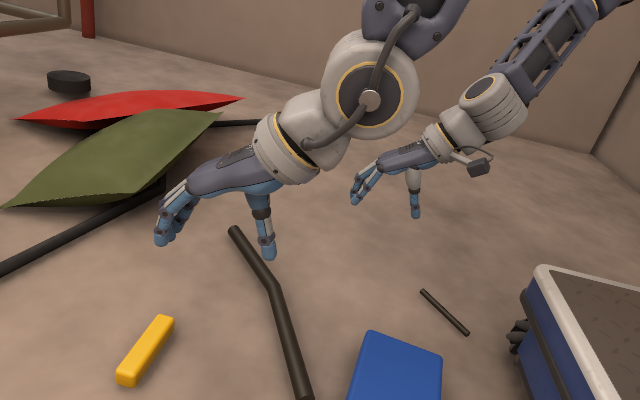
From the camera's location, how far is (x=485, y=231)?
1124mm

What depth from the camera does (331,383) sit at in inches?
23.96

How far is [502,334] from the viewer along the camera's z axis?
0.777 metres

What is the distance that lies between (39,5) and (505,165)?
7.630 ft

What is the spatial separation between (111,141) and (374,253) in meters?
0.588

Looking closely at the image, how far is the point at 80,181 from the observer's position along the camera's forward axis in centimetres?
77.0

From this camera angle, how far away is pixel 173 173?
1.055 meters

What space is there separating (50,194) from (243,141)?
62.6 cm

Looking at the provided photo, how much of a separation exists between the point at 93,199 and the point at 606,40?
81.73 inches

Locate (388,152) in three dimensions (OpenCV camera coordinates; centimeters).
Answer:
(10.8, -7.5, 66.9)

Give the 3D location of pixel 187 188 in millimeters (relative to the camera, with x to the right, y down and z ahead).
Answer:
(-116, -10, 373)

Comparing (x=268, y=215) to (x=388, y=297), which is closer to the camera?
(x=268, y=215)

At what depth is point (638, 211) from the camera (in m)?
1.500

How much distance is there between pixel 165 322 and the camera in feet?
1.996

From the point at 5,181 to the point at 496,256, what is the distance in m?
1.098

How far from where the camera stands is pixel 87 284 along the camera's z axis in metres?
0.679

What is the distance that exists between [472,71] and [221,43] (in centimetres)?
120.3

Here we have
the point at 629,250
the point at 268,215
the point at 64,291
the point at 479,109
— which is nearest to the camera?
the point at 268,215

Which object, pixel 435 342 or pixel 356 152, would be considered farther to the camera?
pixel 356 152

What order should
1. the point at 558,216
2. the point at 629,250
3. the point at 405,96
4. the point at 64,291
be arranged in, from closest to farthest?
the point at 405,96 → the point at 64,291 → the point at 629,250 → the point at 558,216

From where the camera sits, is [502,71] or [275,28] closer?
[502,71]

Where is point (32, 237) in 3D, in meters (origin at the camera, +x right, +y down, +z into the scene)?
(-0.506, 0.066, 0.749)

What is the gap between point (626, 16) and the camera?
1784 millimetres
